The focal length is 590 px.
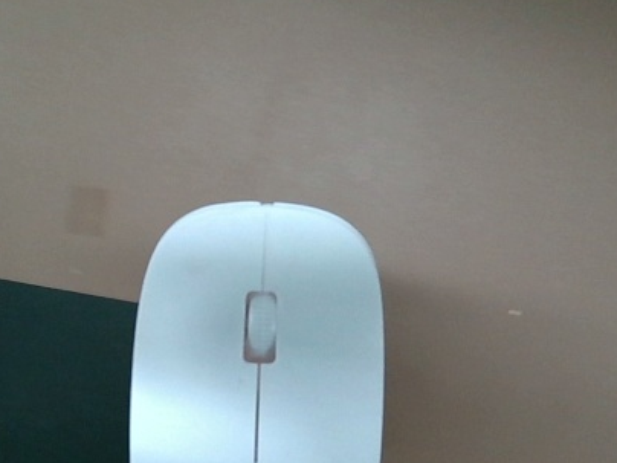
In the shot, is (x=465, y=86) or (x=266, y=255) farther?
(x=465, y=86)

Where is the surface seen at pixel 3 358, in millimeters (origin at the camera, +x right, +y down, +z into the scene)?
(-193, 80, 364)

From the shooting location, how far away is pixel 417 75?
13.86 inches

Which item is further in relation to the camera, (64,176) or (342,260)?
(64,176)

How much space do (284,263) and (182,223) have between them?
27mm

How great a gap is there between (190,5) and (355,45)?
100 mm

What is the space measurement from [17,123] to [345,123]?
0.655 ft

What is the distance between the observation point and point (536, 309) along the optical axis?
35.3 cm

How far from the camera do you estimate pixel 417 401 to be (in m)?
0.36

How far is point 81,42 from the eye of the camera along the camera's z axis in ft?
1.18

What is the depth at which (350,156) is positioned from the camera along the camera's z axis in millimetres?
355

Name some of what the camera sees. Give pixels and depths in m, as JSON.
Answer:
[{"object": "white mouse", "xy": [258, 395], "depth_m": 0.134}]

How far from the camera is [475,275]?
0.35 meters

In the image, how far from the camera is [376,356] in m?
0.14

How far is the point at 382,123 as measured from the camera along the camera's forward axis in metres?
0.35

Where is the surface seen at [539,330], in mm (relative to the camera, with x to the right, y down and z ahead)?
(138, 60, 353)

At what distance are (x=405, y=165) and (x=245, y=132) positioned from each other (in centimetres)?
9.7

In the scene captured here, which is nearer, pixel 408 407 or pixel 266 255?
pixel 266 255
